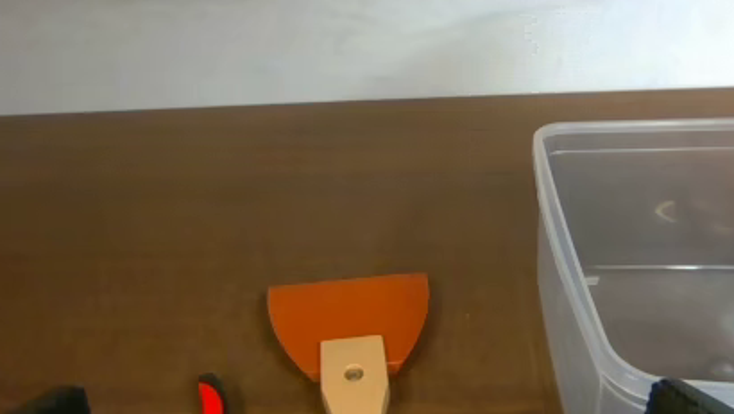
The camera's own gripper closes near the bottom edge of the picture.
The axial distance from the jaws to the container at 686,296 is 21.6 cm.
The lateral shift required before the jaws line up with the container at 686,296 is 18.8 cm to the right.
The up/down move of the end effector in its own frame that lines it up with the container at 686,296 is 12.7 cm down.
